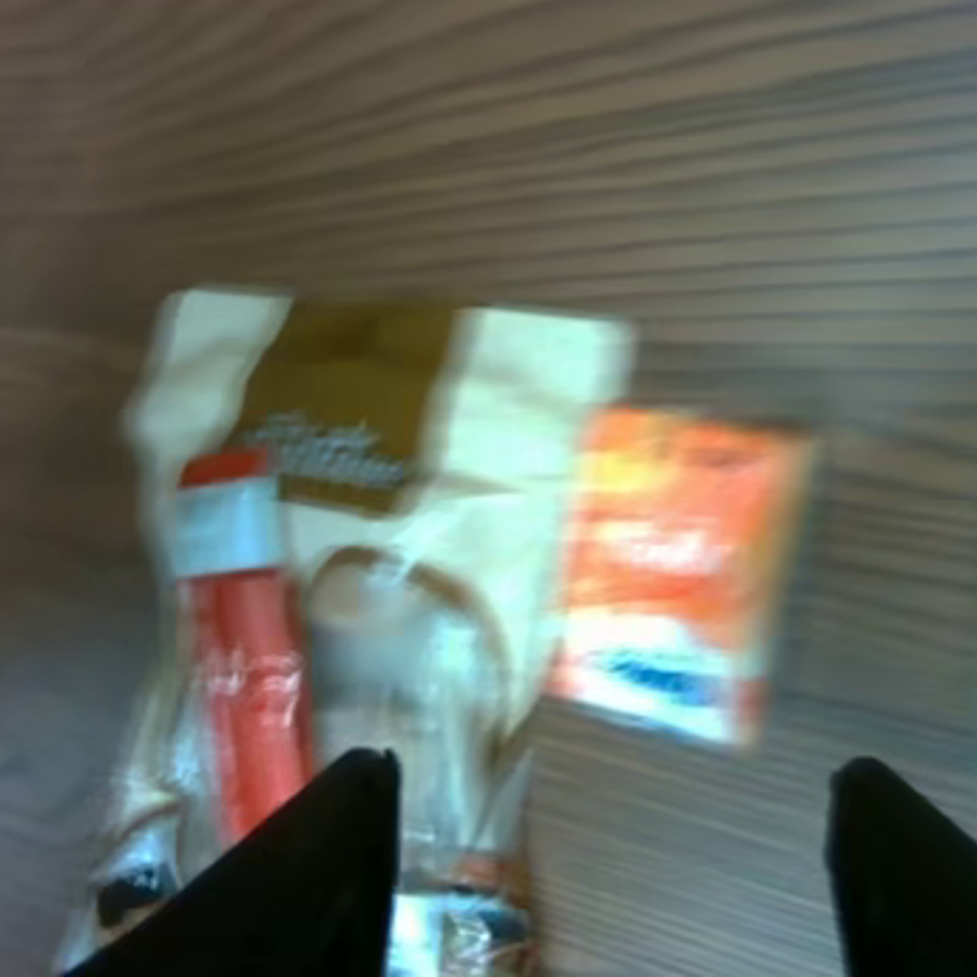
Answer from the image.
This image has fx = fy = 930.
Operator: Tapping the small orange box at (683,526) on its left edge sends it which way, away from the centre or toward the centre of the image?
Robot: away from the centre
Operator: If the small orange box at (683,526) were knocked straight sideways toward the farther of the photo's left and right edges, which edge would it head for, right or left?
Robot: left
